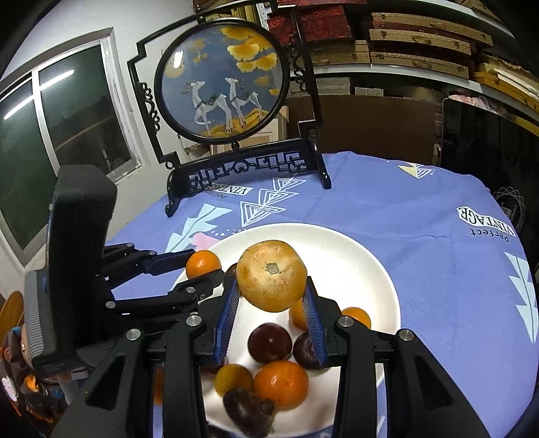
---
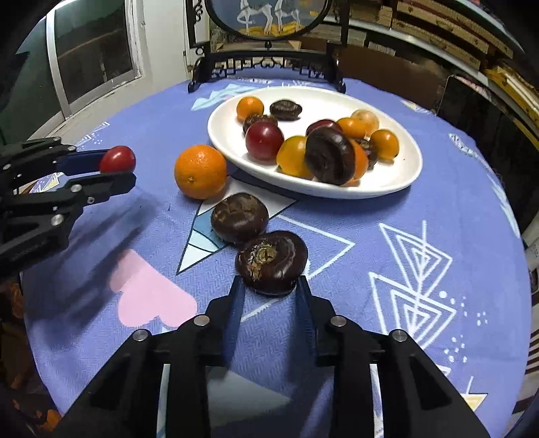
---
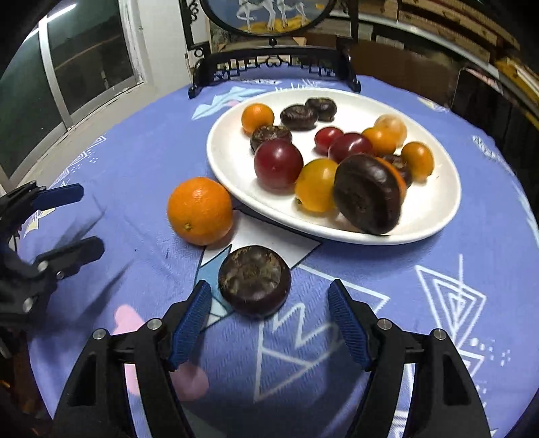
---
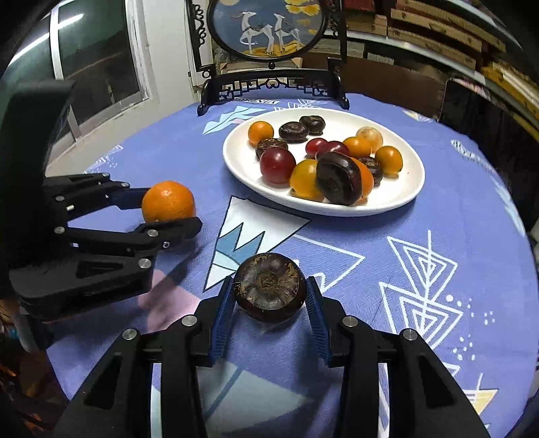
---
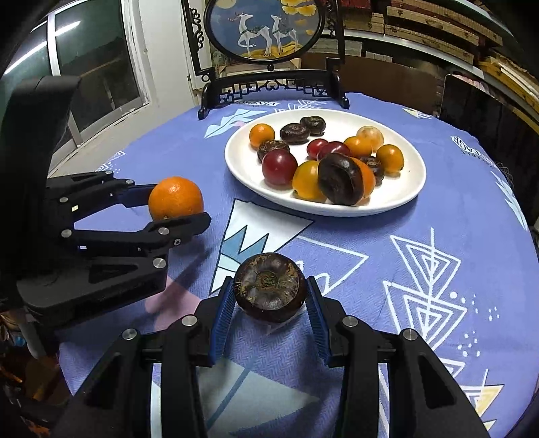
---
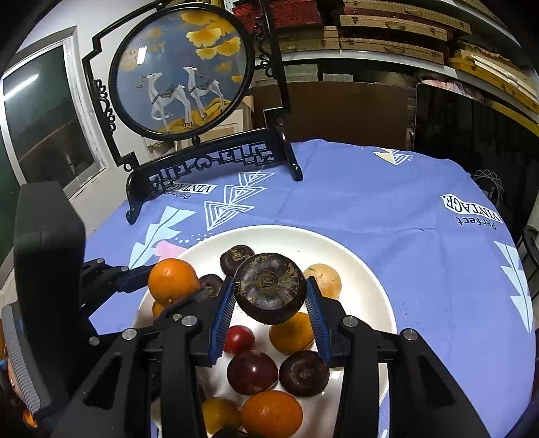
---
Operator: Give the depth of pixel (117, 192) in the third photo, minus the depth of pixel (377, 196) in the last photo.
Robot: -4.7 inches
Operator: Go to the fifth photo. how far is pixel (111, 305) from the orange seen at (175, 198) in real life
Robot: 3.4 inches
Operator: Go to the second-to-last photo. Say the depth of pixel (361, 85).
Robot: 35.1 inches
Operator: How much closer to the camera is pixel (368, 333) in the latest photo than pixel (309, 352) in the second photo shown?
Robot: 1.5 inches
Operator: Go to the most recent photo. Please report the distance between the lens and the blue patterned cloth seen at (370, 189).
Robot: 13.1 inches
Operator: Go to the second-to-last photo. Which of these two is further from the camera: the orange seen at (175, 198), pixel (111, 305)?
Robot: the orange seen at (175, 198)
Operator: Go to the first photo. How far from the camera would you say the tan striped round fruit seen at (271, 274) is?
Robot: 4.3 inches
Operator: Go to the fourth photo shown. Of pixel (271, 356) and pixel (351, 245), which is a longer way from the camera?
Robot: pixel (351, 245)
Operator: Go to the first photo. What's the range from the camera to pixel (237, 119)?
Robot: 15.9 inches
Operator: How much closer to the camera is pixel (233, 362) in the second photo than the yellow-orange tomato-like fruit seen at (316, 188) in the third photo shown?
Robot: 1.1 inches
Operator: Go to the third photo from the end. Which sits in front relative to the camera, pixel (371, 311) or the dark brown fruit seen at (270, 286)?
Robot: the dark brown fruit seen at (270, 286)
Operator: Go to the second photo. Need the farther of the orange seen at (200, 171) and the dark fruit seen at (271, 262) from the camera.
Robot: the orange
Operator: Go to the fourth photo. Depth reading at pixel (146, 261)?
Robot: 3.6 inches
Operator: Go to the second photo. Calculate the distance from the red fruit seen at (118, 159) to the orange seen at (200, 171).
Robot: 2.6 inches
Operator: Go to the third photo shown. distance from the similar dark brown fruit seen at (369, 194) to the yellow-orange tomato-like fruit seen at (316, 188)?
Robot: 1.6 inches
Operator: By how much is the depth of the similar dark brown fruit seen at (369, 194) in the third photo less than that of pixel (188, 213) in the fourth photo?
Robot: 2.1 inches
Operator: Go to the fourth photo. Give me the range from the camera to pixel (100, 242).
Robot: 3.3 inches
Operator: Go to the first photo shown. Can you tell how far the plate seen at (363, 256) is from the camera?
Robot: 8.7 inches
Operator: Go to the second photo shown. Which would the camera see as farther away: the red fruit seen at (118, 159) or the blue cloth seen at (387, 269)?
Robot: the blue cloth
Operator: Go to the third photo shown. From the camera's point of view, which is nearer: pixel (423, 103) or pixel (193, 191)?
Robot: pixel (193, 191)
